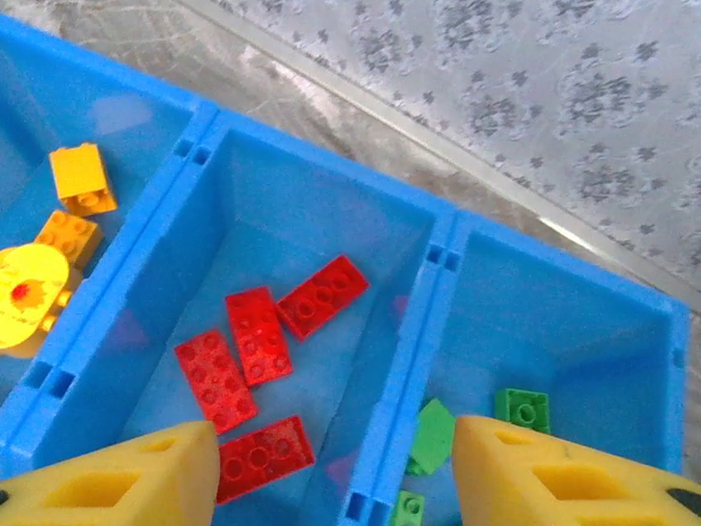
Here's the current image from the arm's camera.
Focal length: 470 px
Q1. If the blue bin located at x=28, y=93 is the target, which direction of camera turn would worsen the aim, right or left?
A1. right

Q2. On which side of the yellow brick located at x=84, y=191, right or left as the camera sees it, should a brace go so it doesn't tip when the gripper pushes it sideways?
A2. left

Q3. To slide the blue bin located at x=28, y=93 away from the centre of the photo, which side of it should you push on, right or left?
A3. right

Q4. To grab the green brick located at x=523, y=408, should the gripper move toward the left or right side of the image?
A4. right

Q5. Sweeping across the picture rightward, which of the yellow brick located at x=84, y=191 or the green brick located at x=523, y=408 gets touched first?
A5. the yellow brick

